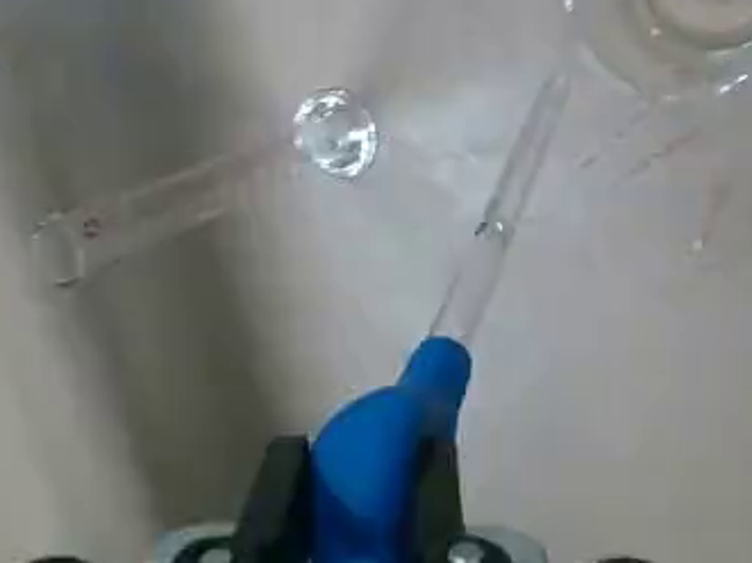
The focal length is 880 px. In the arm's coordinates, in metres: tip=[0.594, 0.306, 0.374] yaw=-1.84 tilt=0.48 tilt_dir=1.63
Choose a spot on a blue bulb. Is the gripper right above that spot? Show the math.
Blue bulb: pixel (364, 477)
Spot straight below the gripper: (705, 110)
Offset right in the image ≈ 0.007 m, ignoring height (the point only appears left of the landing spot because of the viewpoint)
Offset up in the image ≈ 0.009 m, ignoring height (the point only appears below the landing spot because of the viewpoint)
Image right, in the arm's axes = (cos(yaw), sin(yaw)) = (cos(-1.84), sin(-1.84)) = (-0.266, -0.964)
Image up, in the arm's axes = (-sin(yaw), cos(yaw)) = (0.964, -0.266)
Move = offset right · image right + offset up · image up = 0.007 · (-0.266, -0.964) + 0.009 · (0.964, -0.266) = (0.007, -0.009) m
Target = tip + move = (0.594, 0.306) + (0.007, -0.009) = (0.601, 0.297) m
Distance to move = √(0.007² + (-0.009)²) = 0.011 m
Lined up (within 0.02 m)? 0.011 < 0.02, so yes
